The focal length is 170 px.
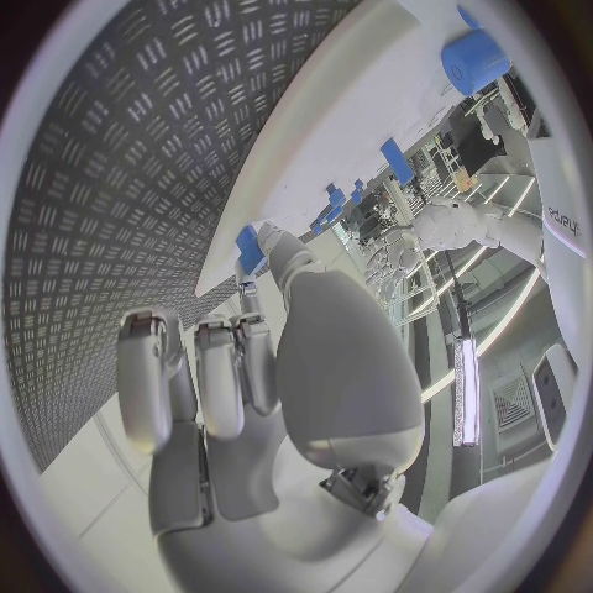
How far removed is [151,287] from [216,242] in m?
0.049

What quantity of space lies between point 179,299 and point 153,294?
1.69 inches

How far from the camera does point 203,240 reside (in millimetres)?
93

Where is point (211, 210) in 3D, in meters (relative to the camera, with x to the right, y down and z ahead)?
(-0.041, -0.036, 0.077)

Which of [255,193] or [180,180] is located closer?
[180,180]

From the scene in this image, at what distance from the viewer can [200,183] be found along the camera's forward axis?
0.057m

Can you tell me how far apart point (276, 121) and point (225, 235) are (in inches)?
2.68

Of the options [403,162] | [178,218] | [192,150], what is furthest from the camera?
[403,162]

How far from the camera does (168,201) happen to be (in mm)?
50

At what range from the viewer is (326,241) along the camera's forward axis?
1.372 m

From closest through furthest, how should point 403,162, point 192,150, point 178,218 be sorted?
point 192,150
point 178,218
point 403,162

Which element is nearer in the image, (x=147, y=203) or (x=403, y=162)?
(x=147, y=203)

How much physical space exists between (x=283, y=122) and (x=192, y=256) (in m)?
0.083

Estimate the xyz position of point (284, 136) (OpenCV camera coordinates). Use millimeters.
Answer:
(-2, -50, 53)

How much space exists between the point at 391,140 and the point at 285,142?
11.7 cm

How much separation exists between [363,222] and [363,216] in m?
0.059

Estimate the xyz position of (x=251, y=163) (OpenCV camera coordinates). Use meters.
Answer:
(-0.017, -0.047, 0.064)

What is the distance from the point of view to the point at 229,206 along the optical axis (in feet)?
0.271

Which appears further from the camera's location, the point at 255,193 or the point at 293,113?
the point at 255,193

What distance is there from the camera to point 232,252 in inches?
5.56

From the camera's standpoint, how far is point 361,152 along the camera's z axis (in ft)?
0.329

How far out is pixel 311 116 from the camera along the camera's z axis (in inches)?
1.82

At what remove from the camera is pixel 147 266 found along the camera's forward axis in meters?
0.066
